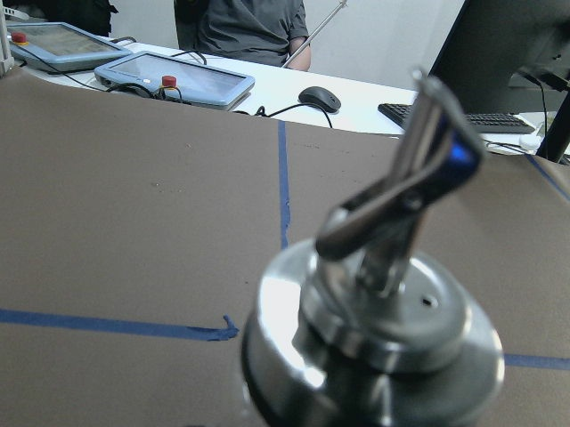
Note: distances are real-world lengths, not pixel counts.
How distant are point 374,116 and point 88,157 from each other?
747mm

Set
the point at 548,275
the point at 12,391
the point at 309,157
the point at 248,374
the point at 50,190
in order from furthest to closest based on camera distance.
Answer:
the point at 309,157 > the point at 548,275 > the point at 50,190 > the point at 12,391 > the point at 248,374

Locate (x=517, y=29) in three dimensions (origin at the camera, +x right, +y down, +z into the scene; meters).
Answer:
(0.353, -0.279, 0.627)

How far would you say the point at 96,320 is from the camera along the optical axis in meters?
0.266

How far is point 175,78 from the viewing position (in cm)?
83.1

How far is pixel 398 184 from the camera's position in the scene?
2.66 inches

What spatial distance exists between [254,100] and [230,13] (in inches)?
31.69

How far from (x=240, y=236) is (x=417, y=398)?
303mm

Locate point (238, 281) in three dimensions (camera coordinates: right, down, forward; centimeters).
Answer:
(-3.7, 5.4, 32.0)

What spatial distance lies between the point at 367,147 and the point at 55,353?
1.513ft

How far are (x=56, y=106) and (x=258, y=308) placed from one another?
0.530 m

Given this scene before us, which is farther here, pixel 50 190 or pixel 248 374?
pixel 50 190

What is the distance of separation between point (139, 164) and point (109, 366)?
24.4 centimetres

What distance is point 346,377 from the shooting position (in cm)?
7.2

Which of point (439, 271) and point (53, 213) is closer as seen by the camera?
point (439, 271)

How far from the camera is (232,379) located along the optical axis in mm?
250

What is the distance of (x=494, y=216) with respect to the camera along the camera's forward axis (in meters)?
0.484

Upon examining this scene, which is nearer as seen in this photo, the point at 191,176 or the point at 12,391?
the point at 12,391

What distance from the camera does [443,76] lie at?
62.8 cm

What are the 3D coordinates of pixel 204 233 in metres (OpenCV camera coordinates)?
(-0.072, 0.019, 0.361)

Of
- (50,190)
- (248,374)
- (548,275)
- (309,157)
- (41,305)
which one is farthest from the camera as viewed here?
(309,157)

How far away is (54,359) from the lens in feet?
0.785

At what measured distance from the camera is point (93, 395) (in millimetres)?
226
